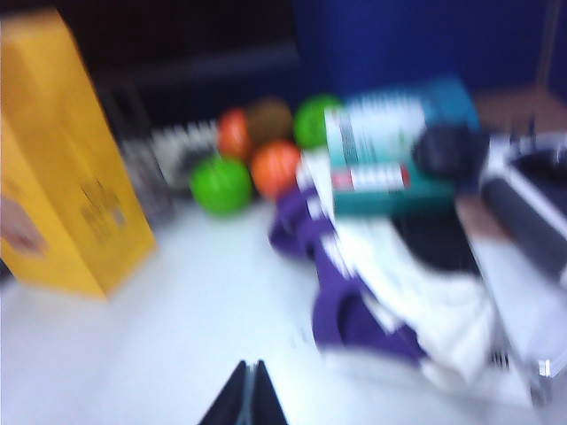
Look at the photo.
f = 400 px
Which has more distance from the camera: pixel [251, 340] or pixel [420, 294]? Answer in a sentence.
Between pixel [420, 294] and pixel [251, 340], the more distant from the lens is pixel [251, 340].

i need the depth for pixel [155, 220]
Roughly is fine. Answer in a sentence.
In this image, the depth of pixel [155, 220] is roughly 549 mm.

For my depth test, please say which of pixel [224, 356] and pixel [195, 304] is the farther object. Answer in a sentence.
From the camera's viewpoint, the farther of pixel [224, 356] and pixel [195, 304] is pixel [195, 304].

